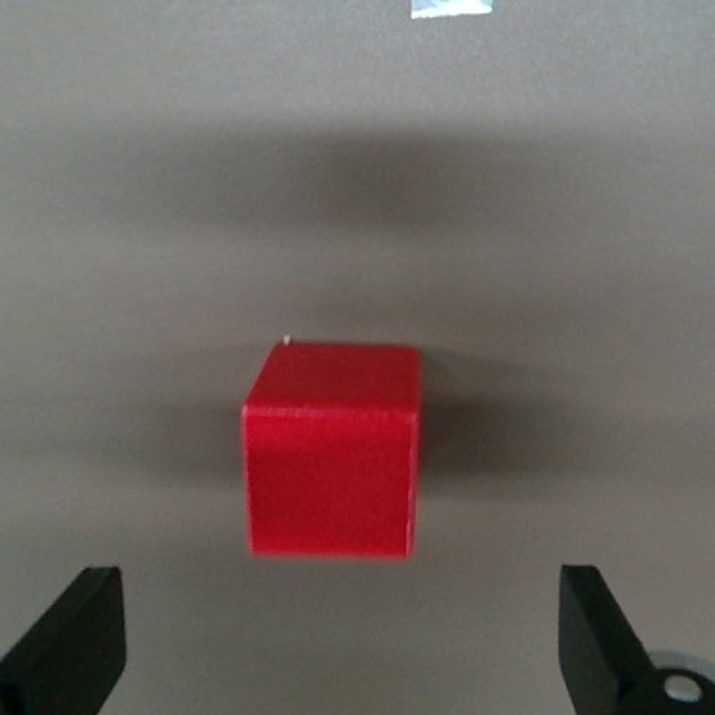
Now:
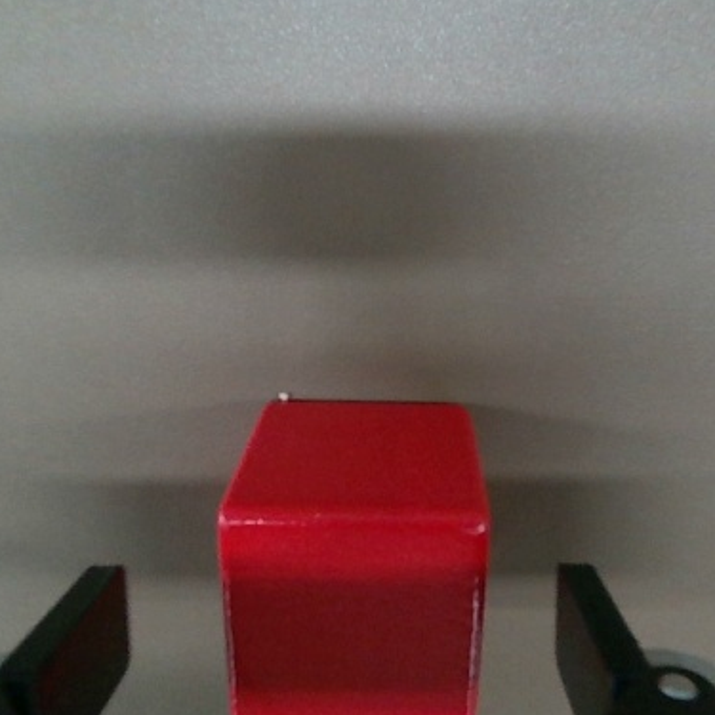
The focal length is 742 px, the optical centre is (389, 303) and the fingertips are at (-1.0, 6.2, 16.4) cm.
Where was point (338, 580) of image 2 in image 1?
[320, 452]
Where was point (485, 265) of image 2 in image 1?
[441, 239]
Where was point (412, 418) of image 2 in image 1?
[379, 353]
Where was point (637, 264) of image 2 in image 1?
[558, 237]
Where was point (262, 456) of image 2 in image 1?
[271, 374]
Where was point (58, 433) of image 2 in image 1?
[121, 364]
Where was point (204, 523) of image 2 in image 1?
[229, 431]
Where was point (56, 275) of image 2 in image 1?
[117, 243]
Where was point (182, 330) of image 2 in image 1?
[213, 288]
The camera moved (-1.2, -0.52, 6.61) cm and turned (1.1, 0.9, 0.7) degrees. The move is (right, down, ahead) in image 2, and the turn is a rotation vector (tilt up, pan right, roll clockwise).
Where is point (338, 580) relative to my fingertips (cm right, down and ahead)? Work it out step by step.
Match in image 1: (320, 452)
Lens distortion: small
Corrected for the turn = (320, 452) rotated by (-1.1, -0.9, -0.7) degrees = (310, 468)
Disparity in y = 468 - 580 = -112 px
Pixels from centre = 468 - 303 = 165 px
Depth = (focal length * move down - pixels from centre * move ahead) / disparity = (742 * (-0.52) - 165 * 6.61) / (-112) = (-385.84 - 1090.65) / (-112) = -1476.49 / (-112) = 13.2 cm
Right of the camera = (x - centre x) * depth / focal length = (338 - 389) * 13.2 / 742 = -0.9 cm
Down from the camera = (y - centre y) * depth / focal length = (580 - 303) * 13.2 / 742 = 4.9 cm
From the fingertips = (right, down, depth) - fingertips = (-0.9, 4.9, 13.2) - (-1.0, 6.2, 16.4) = (0.1, -1.3, -3.2) cm
Between the fingers? maybe
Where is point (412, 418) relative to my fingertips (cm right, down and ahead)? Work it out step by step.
Match in image 1: (379, 353)
Lens distortion: small
Corrected for the turn = (379, 353) rotated by (-1.1, -0.9, -0.7) degrees = (368, 368)
Disparity in y = 368 - 418 = -50 px
Pixels from centre = 368 - 303 = 65 px
Depth = (focal length * move down - pixels from centre * move ahead) / disparity = (742 * (-0.52) - 65 * 6.61) / (-50) = (-385.84 - 429.65) / (-50) = -815.49 / (-50) = 16.3 cm
Right of the camera = (x - centre x) * depth / focal length = (412 - 389) * 16.3 / 742 = 0.5 cm
Down from the camera = (y - centre y) * depth / focal length = (418 - 303) * 16.3 / 742 = 2.5 cm
From the fingertips = (right, down, depth) - fingertips = (0.5, 2.5, 16.3) - (-1.0, 6.2, 16.4) = (1.5, -3.7, -0.1) cm
Between the fingers? no
